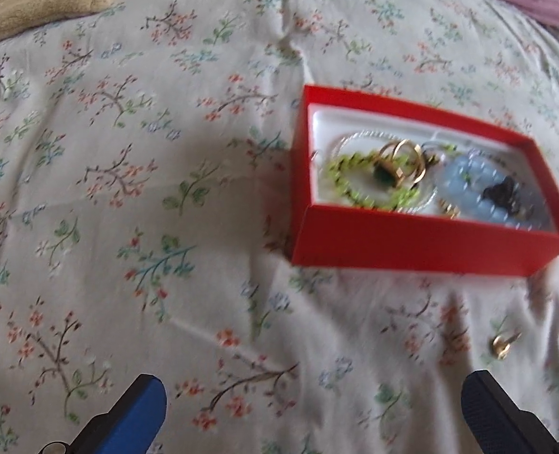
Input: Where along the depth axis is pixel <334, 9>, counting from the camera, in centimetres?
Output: 31.7 cm.
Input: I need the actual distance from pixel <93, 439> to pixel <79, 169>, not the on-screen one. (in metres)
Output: 0.204 m.
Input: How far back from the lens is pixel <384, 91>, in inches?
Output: 11.0 in.
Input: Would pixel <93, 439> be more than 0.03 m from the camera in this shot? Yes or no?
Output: Yes.
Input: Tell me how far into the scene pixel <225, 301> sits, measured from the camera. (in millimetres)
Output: 177 mm.
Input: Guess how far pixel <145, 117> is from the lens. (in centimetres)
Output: 24.3 cm.
